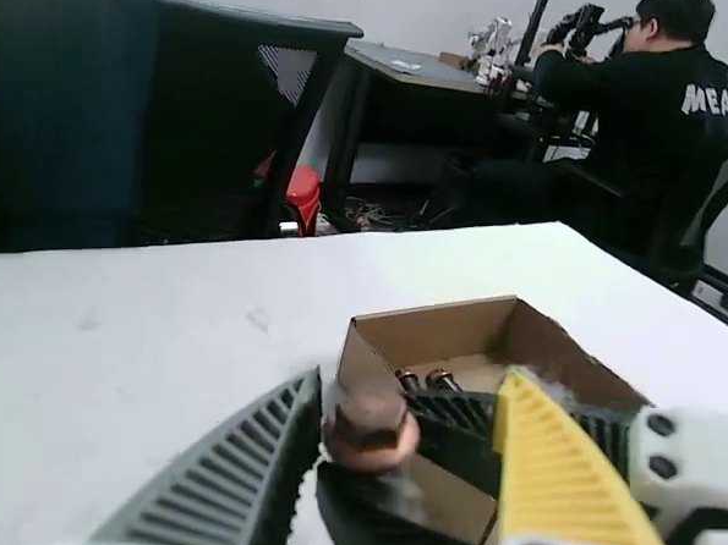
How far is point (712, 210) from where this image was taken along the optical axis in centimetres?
146.7

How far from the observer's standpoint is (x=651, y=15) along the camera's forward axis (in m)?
1.351

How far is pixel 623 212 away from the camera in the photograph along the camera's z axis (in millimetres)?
1496

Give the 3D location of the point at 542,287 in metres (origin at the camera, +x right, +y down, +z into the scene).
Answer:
(0.180, 0.015, 0.560)

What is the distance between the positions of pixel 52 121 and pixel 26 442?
0.269 m

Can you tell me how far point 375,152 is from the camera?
7.420 ft

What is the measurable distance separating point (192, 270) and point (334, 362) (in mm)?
150

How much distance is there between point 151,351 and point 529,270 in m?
0.393

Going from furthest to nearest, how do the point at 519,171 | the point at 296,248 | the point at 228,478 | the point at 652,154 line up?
1. the point at 519,171
2. the point at 652,154
3. the point at 296,248
4. the point at 228,478

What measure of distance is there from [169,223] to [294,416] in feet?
2.097

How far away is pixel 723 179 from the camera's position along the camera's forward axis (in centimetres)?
142.0

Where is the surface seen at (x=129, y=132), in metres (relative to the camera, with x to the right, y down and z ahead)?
(-0.202, -0.120, 0.473)

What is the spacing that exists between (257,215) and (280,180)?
0.068m

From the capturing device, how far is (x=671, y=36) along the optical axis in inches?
52.30

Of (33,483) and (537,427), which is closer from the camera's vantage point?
(537,427)

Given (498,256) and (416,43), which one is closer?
(498,256)

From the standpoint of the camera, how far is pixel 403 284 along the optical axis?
503 millimetres

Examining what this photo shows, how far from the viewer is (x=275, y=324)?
40.9 cm

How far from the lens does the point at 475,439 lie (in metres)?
0.130

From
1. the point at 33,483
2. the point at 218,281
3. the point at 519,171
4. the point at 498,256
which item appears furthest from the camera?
the point at 519,171

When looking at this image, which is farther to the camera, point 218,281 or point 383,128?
point 383,128

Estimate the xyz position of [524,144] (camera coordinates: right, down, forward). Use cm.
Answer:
(52.8, -42.1, 182.2)

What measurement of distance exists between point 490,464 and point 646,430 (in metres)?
0.035
